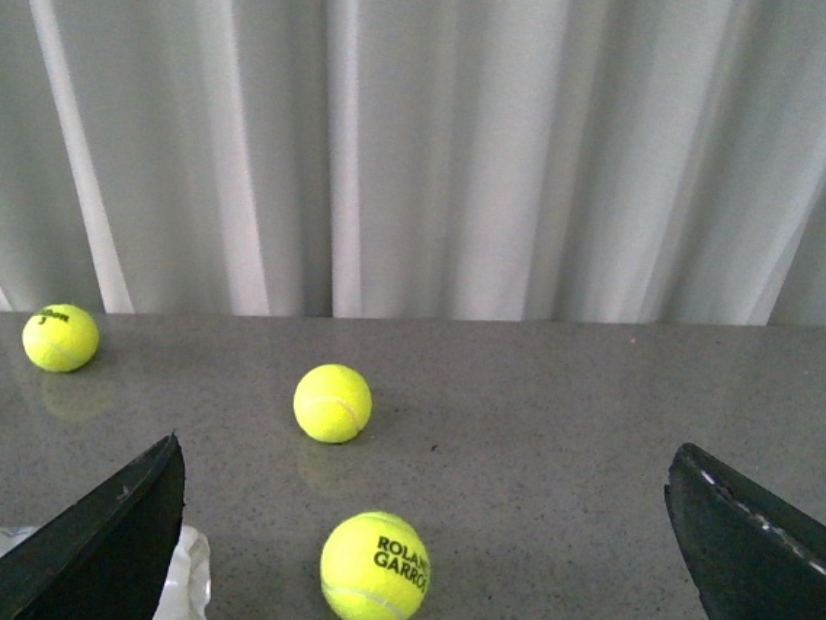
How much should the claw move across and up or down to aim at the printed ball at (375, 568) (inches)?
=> left: 0.2, down: 8.5
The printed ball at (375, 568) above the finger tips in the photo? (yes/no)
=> no
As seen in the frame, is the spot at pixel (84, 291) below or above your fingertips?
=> above
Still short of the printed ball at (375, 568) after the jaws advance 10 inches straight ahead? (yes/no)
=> no
